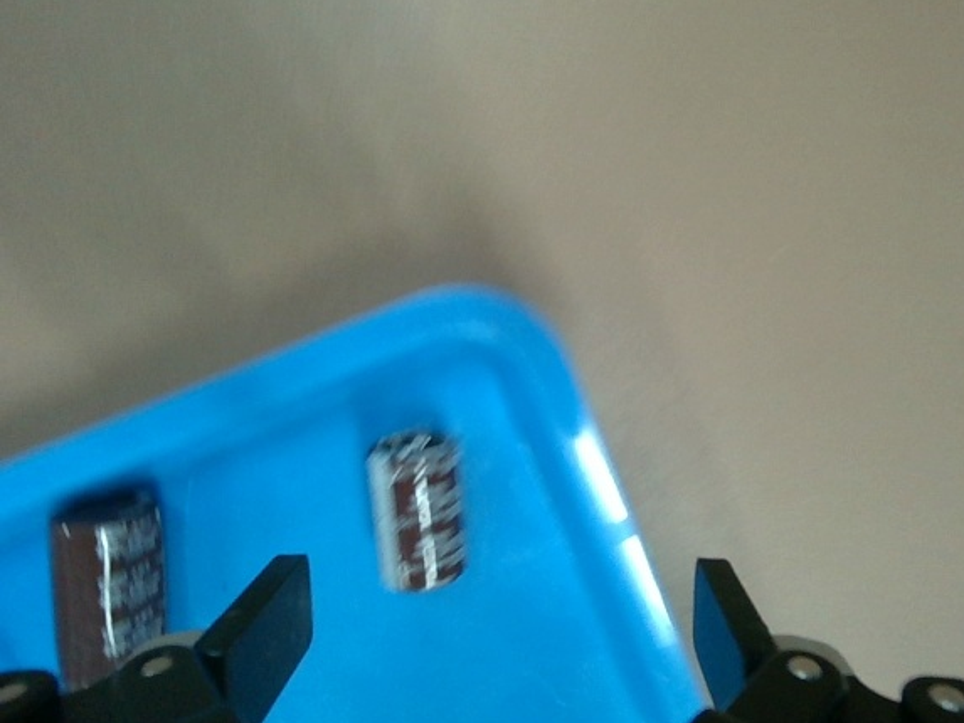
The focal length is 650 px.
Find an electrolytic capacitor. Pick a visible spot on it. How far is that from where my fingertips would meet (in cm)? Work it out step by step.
Where the fingertips would meet: pixel (502, 593), depth ≈ 16.4 cm
Electrolytic capacitor: pixel (413, 466), depth ≈ 20.9 cm
Forward = object depth - fingertip depth = 20.9 - 16.4 = 4.5 cm
Right of the fingertips ≈ -3.2 cm
Down from the fingertips ≈ -2.4 cm
Total distance = sqrt(forward^2 + right^2 + down^2) = sqrt(4.5^2 + (-3.2)^2 + (-2.4)^2) = 6.0 cm
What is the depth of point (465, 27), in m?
0.21
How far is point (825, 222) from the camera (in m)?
0.24
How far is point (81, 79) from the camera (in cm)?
19.9
